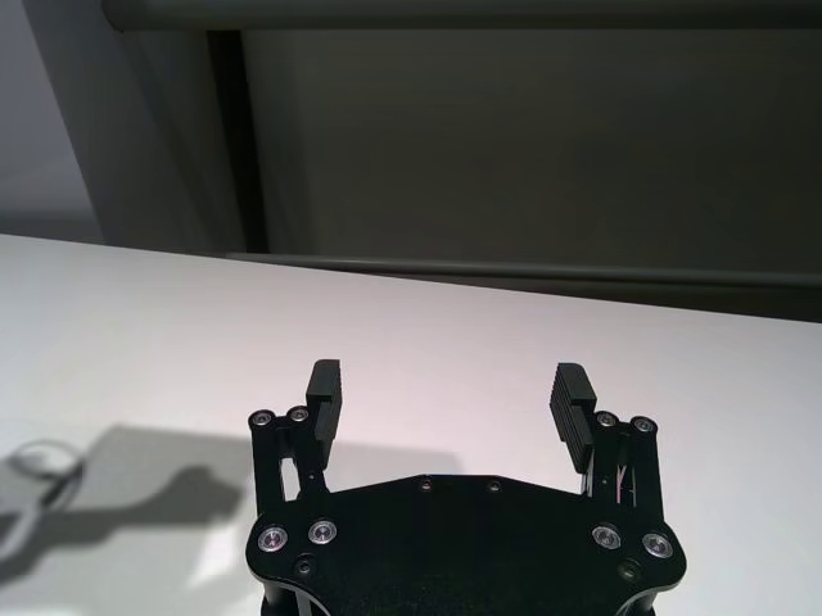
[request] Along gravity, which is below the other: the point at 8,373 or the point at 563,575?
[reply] Of the point at 8,373 and the point at 563,575, the point at 8,373 is lower.
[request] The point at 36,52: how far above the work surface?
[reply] Relative to the work surface, the height of the point at 36,52 is 0.18 metres.
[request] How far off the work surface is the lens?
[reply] The lens's height over the work surface is 0.22 metres.
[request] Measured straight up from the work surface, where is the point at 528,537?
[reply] Relative to the work surface, the height of the point at 528,537 is 0.13 metres.
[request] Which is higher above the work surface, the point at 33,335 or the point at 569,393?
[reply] The one that's higher is the point at 569,393.
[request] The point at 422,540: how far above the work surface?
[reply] The point at 422,540 is 0.13 metres above the work surface.
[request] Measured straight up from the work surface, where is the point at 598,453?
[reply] Relative to the work surface, the height of the point at 598,453 is 0.12 metres.
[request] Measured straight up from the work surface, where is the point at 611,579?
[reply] Relative to the work surface, the height of the point at 611,579 is 0.12 metres.
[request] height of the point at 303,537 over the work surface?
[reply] Relative to the work surface, the height of the point at 303,537 is 0.13 metres.
